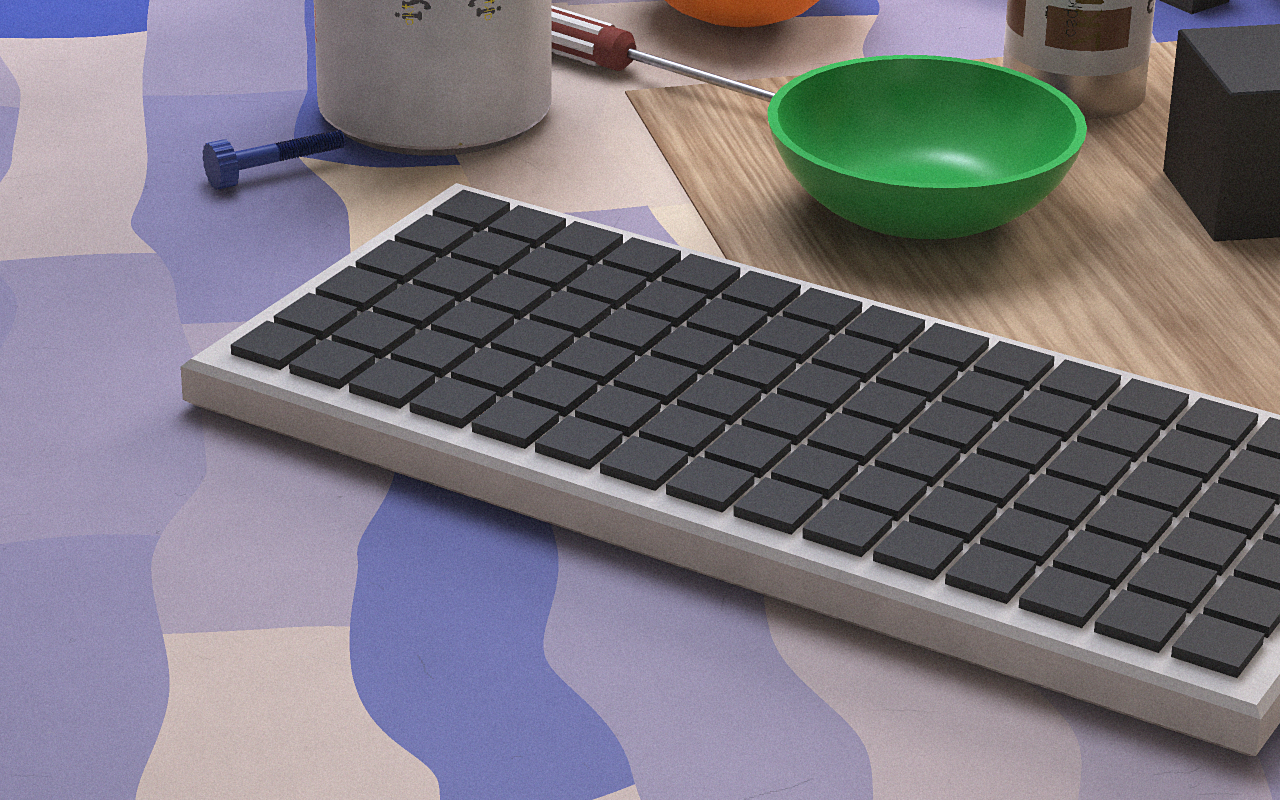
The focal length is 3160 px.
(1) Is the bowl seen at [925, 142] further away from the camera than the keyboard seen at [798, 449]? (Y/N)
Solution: Y
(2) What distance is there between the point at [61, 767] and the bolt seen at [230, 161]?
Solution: 29.1 centimetres
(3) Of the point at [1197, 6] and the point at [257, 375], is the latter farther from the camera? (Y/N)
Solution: N
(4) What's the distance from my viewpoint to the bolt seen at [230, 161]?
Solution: 94.8 centimetres
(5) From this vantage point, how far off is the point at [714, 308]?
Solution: 85.6 centimetres
